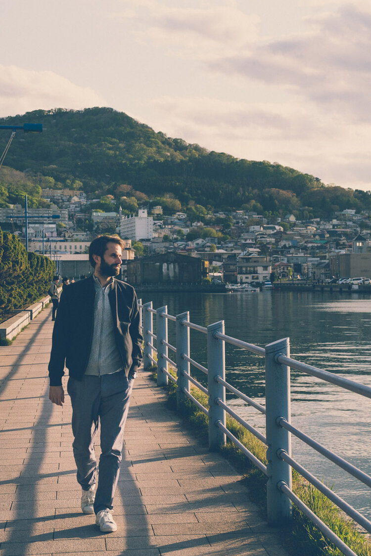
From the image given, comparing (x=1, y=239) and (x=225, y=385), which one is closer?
(x=225, y=385)

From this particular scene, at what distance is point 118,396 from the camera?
4.45 metres

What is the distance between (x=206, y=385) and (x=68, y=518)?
13.9 metres

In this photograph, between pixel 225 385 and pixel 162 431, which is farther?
pixel 162 431

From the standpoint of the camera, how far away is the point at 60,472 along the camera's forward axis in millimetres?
5773

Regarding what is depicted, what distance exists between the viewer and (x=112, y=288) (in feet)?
14.8

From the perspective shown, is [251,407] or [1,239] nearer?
[251,407]

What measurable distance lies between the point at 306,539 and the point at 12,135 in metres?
19.0

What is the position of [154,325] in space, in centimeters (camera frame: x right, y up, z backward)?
(-211, -326, -4776)

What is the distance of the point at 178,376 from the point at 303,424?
541 cm

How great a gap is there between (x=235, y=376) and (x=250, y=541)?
57.1 ft

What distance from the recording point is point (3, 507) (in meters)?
4.83

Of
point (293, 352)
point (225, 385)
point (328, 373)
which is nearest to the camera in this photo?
point (328, 373)

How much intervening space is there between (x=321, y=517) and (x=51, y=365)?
6.52 ft

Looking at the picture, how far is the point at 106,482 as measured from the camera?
4410 mm

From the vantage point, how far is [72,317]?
4.46m

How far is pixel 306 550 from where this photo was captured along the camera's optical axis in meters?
3.88

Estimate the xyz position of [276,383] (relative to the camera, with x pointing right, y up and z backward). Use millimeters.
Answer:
(575, -668, -4393)

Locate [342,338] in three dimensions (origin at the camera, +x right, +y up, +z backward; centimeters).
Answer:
(802, -310, -3546)

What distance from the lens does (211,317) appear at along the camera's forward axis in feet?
179

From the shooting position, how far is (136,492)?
5.15 meters

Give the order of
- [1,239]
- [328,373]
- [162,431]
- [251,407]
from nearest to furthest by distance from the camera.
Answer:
[328,373], [162,431], [251,407], [1,239]

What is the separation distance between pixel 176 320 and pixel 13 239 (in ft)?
55.0
